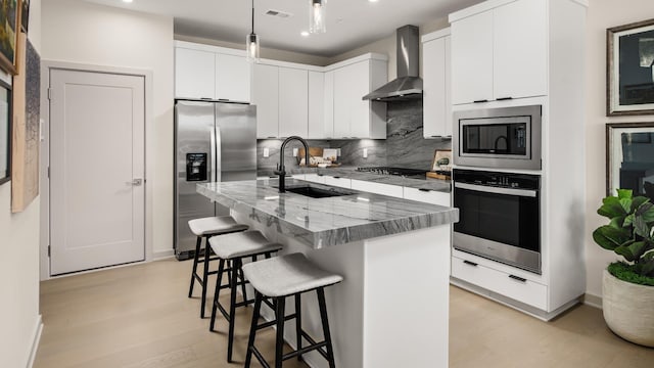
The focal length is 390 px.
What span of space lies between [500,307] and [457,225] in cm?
75

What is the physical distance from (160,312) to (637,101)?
12.7ft

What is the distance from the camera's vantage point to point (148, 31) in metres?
4.30

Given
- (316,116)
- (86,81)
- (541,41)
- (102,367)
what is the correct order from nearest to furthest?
(102,367), (541,41), (86,81), (316,116)

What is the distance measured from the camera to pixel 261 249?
2.47 metres

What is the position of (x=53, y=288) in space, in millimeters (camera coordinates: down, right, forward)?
(965, -2518, 3617)

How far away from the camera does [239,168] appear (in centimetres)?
473

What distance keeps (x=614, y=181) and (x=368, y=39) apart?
342 cm

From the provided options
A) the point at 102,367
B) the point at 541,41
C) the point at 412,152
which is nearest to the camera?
the point at 102,367

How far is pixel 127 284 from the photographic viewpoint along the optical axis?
370 centimetres

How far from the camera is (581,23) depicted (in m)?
3.08

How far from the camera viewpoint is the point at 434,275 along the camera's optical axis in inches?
79.7

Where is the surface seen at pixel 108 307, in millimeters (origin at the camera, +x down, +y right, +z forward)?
(997, -1767, 3180)

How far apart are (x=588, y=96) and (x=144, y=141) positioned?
14.0ft

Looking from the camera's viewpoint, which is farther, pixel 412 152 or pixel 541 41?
pixel 412 152

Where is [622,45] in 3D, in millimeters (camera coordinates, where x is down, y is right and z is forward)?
(-1022, 2183, 2896)

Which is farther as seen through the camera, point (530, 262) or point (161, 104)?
point (161, 104)

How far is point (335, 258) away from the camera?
2.03m

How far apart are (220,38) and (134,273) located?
3.16 metres

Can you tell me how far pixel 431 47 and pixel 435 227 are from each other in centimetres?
270

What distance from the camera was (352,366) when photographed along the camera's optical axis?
1899mm

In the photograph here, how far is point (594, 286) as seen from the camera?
3145mm

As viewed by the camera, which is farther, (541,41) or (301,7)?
(301,7)
